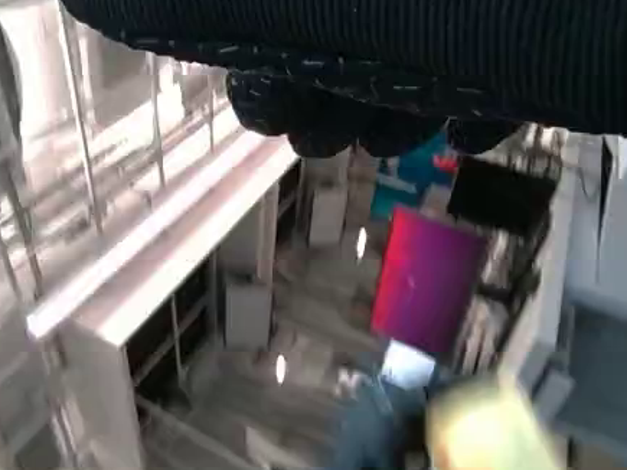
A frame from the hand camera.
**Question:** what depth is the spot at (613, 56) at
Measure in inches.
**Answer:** 2.1 in

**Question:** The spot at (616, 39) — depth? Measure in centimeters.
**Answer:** 5.3 cm

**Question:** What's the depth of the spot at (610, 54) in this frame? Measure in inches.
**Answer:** 2.1 in

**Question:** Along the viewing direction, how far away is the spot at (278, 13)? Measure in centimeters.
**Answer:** 6.5 cm

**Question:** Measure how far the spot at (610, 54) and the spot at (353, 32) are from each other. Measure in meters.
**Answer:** 0.026 m

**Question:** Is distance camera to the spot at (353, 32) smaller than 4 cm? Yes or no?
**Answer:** No

